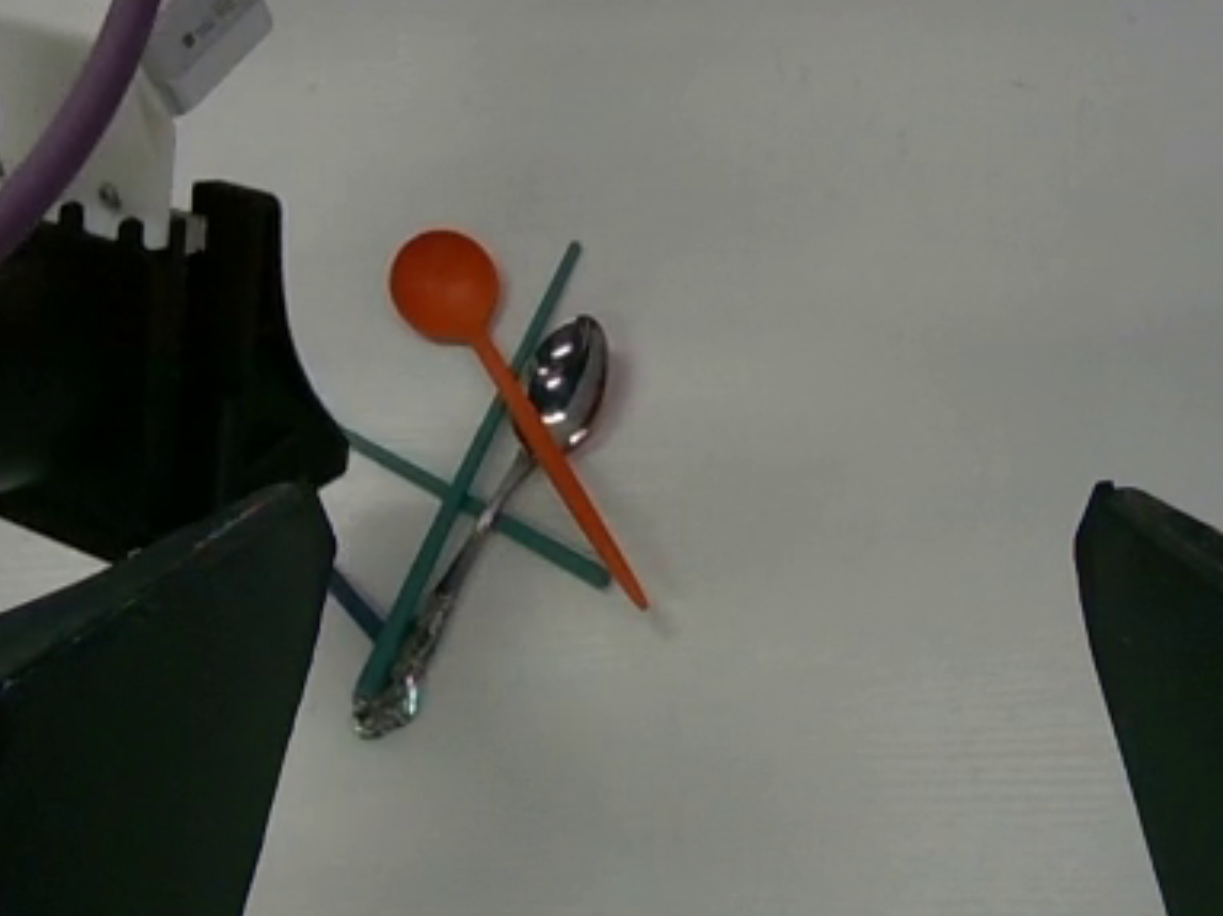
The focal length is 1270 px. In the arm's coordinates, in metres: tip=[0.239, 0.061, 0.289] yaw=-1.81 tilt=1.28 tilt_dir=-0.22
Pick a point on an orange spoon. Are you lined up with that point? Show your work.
Orange spoon: pixel (443, 277)
Where the gripper would land if lowered straight down: (764, 769)
Gap right in the image ≈ -0.118 m
Gap up in the image ≈ 0.180 m
Image right, in the arm's axes = (cos(yaw), sin(yaw)) = (cos(-1.81), sin(-1.81)) = (-0.237, -0.972)
Image up, in the arm's axes = (-sin(yaw), cos(yaw)) = (0.972, -0.237)
Move = gap right × image right + gap up × image up = -0.118 × (-0.237, -0.972) + 0.180 × (0.972, -0.237) = (0.203, 0.072) m
New position = tip + move = (0.239, 0.061) + (0.203, 0.072) = (0.442, 0.133) m
Length of the move = √(0.203² + 0.072²) = 0.215 m
Lined up (within 0.02 m)? 0.215 ≥ 0.02, so no
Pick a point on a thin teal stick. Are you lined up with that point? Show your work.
Thin teal stick: pixel (379, 664)
Where the gripper would land if lowered straight down: (764, 769)
Gap right in the image ≈ -0.131 m
Gap up in the image ≈ 0.035 m
Image right, in the arm's axes = (cos(yaw), sin(yaw)) = (cos(-1.81), sin(-1.81)) = (-0.237, -0.972)
Image up, in the arm's axes = (-sin(yaw), cos(yaw)) = (0.972, -0.237)
Move = gap right × image right + gap up × image up = -0.131 × (-0.237, -0.972) + 0.035 × (0.972, -0.237) = (0.065, 0.119) m
New position = tip + move = (0.239, 0.061) + (0.065, 0.119) = (0.304, 0.180) m
Length of the move = √(0.065² + 0.119²) = 0.136 m
Lined up (within 0.02 m)? 0.136 ≥ 0.02, so no
